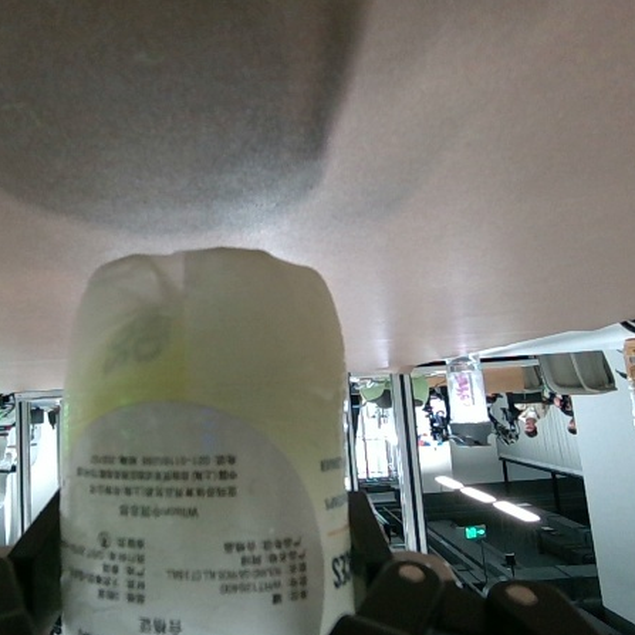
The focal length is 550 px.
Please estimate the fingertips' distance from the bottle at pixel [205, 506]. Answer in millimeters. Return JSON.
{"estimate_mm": 64}
